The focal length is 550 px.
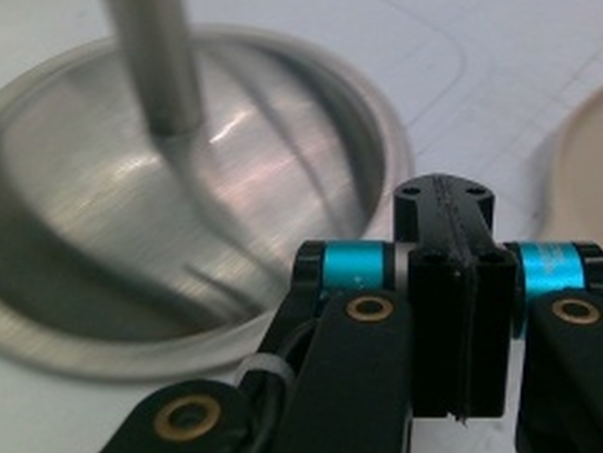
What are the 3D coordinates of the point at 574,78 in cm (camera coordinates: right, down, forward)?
(11.4, -6.2, 21.0)

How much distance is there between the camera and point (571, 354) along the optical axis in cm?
5.6

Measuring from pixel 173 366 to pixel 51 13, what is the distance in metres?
0.170

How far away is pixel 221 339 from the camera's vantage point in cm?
14.6

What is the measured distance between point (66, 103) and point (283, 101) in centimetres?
7.2

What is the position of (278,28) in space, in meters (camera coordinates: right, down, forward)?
(-0.009, -0.084, 0.231)

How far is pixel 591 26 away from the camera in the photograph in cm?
23.3

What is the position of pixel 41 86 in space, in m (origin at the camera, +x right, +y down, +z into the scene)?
(-0.089, -0.049, 0.203)

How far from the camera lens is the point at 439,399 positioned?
0.074 meters

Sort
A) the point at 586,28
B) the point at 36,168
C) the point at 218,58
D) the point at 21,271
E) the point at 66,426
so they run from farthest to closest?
1. the point at 586,28
2. the point at 218,58
3. the point at 36,168
4. the point at 21,271
5. the point at 66,426

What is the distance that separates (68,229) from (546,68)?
187 mm

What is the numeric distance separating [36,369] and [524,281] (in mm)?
124

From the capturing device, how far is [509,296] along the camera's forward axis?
2.69 inches

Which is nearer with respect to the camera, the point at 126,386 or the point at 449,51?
the point at 126,386

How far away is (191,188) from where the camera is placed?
17.1 cm

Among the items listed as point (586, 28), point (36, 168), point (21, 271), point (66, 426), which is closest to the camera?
point (66, 426)

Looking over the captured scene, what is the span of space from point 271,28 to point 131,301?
13.4 centimetres

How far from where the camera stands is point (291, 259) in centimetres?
15.9

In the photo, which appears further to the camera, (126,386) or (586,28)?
(586,28)

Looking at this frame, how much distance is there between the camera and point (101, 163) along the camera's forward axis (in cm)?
17.8

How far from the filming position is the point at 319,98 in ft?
0.648

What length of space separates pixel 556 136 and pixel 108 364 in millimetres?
160

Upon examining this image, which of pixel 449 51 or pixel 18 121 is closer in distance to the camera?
pixel 18 121
